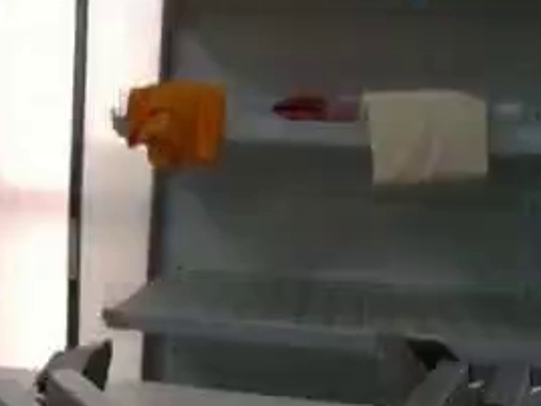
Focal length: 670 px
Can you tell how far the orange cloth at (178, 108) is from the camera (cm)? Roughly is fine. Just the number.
119
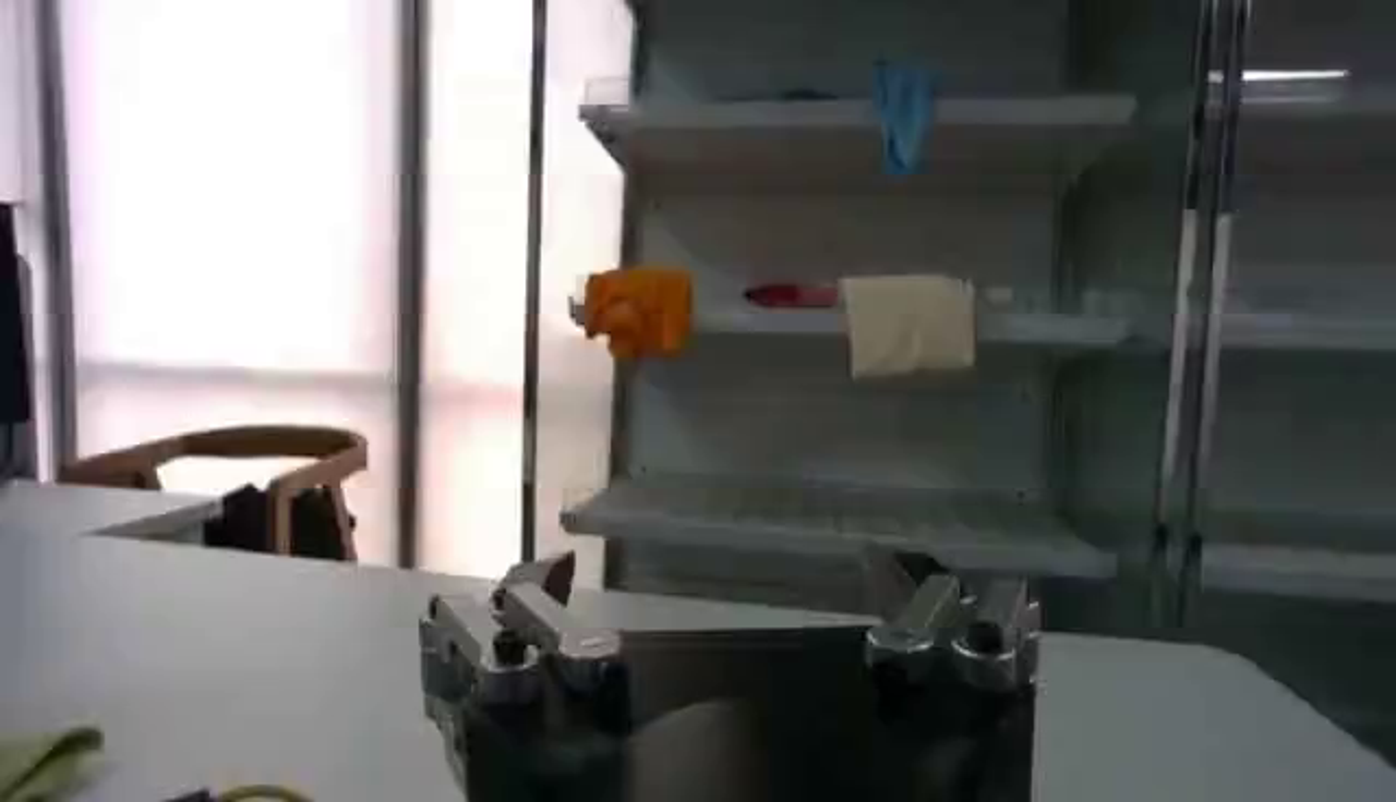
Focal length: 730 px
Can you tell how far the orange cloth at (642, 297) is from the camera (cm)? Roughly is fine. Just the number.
119
